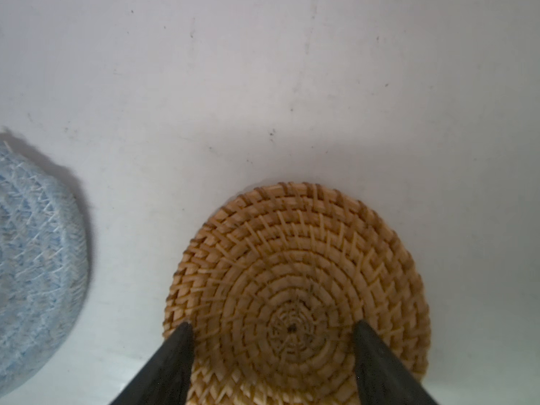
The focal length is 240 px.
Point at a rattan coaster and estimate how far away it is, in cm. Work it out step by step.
Pixel: (296, 243)
Opposite edges: (166, 298), (425, 298)
Size in pixels = 425 − 166 = 259 px
Real size ≈ 10.2 cm
Depth = focal length × real size / size in pixels = 240 × 10.2 / 259 = 9.5 cm
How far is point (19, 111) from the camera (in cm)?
10.5
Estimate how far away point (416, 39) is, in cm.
10.4
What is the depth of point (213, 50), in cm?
10.4
